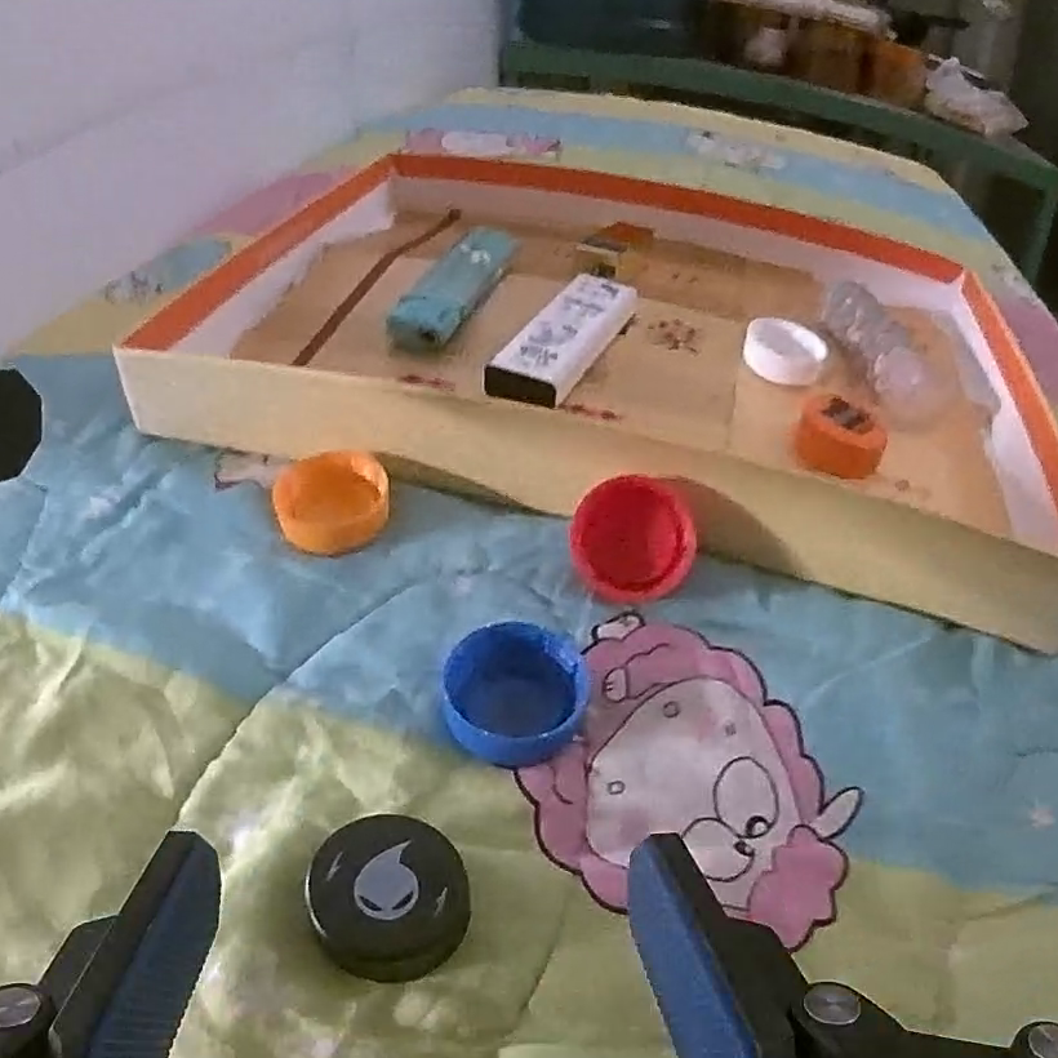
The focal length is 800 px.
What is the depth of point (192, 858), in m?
0.108
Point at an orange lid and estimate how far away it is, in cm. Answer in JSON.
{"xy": [325, 497], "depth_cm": 21.2}
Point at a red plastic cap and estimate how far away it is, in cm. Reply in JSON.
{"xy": [634, 527], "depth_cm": 19.0}
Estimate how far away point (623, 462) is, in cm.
18.9
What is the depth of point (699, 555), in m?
0.199
